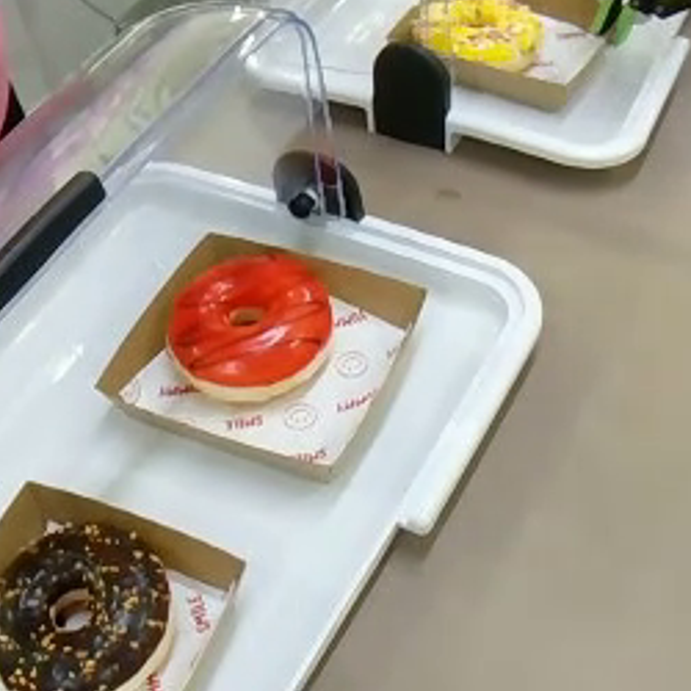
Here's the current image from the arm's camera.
(1) Should the dark donut seen at x=92, y=570 go down or up in the frame in order to reach the red-iced donut seen at x=252, y=322?
Solution: up
(2) Is the 0.14 m finger gap too small to fit the red-iced donut seen at x=252, y=322?
Solution: No
(3) In this photo, with respect to the red-iced donut seen at x=252, y=322, does the dark donut seen at x=92, y=570 appear left or right?
Solution: left
